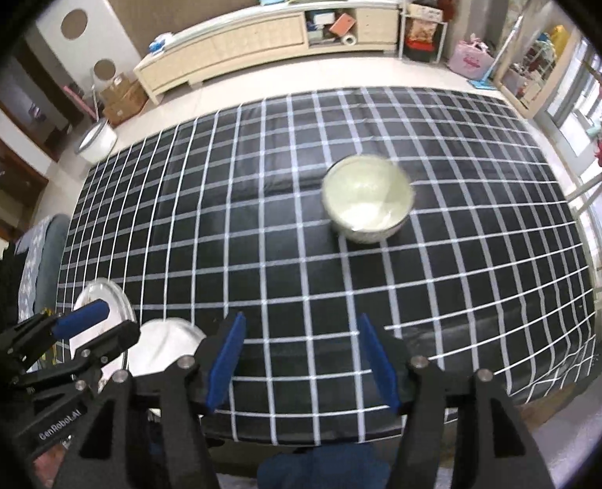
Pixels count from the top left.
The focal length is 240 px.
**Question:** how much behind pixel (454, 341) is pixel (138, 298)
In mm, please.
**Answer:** ~78 millimetres.

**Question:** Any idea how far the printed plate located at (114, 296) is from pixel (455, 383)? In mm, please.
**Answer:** ~381 millimetres.

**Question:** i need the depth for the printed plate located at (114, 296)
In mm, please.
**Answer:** ~261 millimetres.

